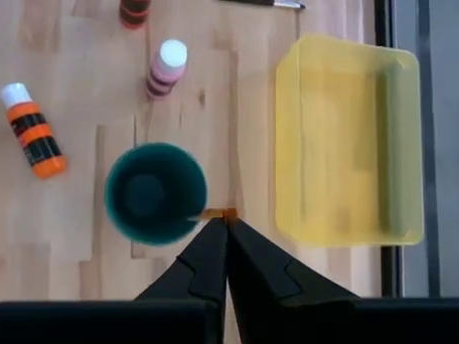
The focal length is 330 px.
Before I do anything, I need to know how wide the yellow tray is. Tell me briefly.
Best guess: 0.20m.
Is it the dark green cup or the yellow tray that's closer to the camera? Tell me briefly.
The dark green cup is nearer the lens.
